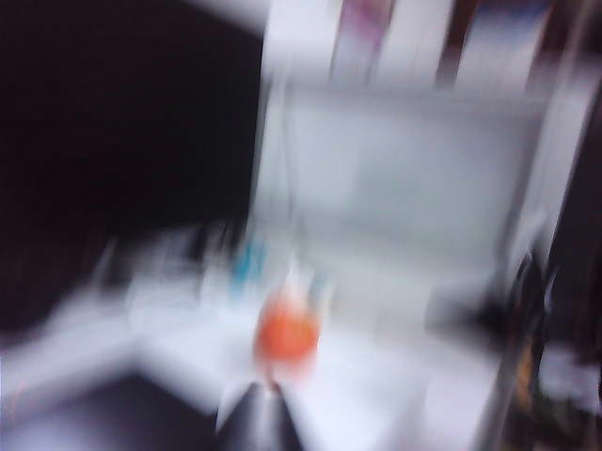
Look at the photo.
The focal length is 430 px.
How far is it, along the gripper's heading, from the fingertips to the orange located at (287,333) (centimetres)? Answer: around 29.5 centimetres
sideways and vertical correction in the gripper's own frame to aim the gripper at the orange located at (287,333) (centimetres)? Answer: left by 1.8 centimetres, then down by 25.7 centimetres
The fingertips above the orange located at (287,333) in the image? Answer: no
